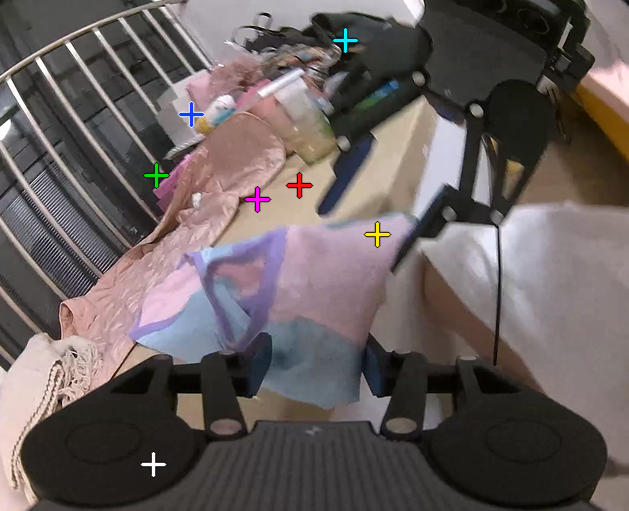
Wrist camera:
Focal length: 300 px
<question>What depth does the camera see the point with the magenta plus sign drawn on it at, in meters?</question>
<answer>0.497 m.</answer>
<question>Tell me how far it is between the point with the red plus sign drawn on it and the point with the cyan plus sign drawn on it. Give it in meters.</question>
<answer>0.641 m.</answer>
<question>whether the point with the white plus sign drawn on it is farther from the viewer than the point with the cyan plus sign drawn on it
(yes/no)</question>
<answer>No.</answer>
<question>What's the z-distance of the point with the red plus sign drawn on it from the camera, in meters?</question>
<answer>0.415 m.</answer>
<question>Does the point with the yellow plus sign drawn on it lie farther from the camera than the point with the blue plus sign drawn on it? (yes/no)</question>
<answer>No.</answer>
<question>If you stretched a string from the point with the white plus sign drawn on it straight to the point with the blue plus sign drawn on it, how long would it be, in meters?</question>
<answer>0.963 m.</answer>
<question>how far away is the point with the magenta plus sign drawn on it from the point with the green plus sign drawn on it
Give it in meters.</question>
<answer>0.633 m.</answer>
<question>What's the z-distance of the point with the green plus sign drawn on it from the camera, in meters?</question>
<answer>0.908 m.</answer>
